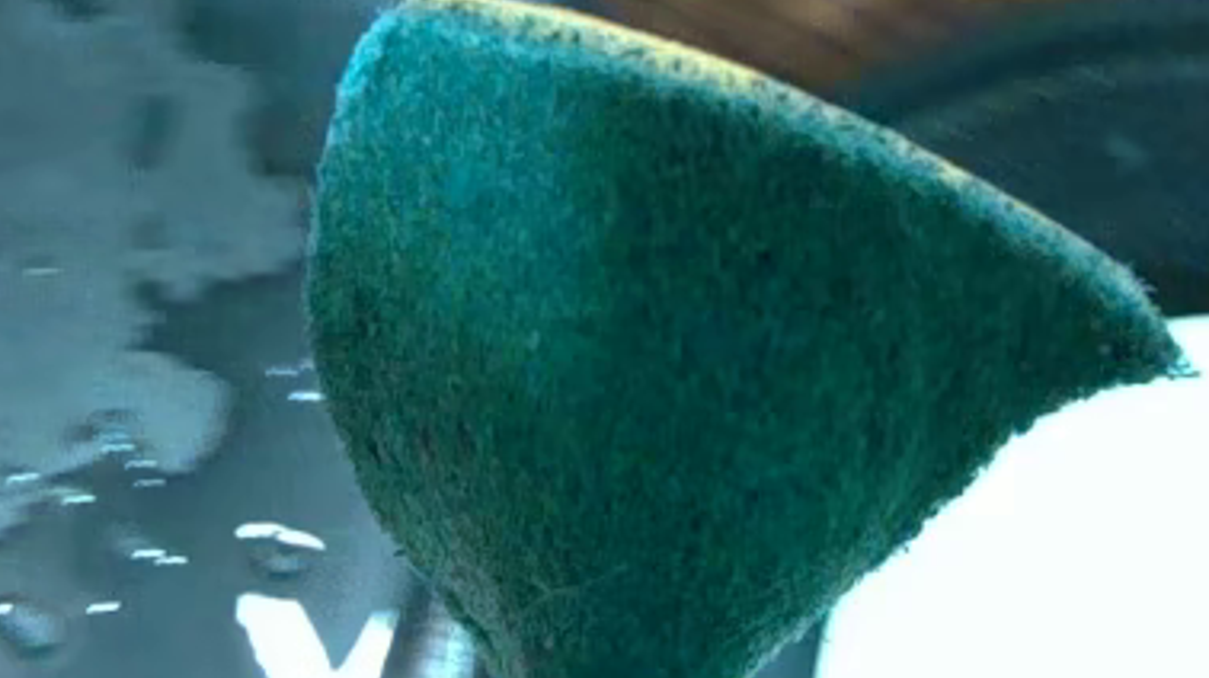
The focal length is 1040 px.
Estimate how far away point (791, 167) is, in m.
0.069
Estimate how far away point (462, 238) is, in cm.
7.3
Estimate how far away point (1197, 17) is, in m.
0.254
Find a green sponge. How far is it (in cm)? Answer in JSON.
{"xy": [670, 407], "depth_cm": 7.0}
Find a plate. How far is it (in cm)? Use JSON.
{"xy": [1181, 634], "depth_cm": 27.3}
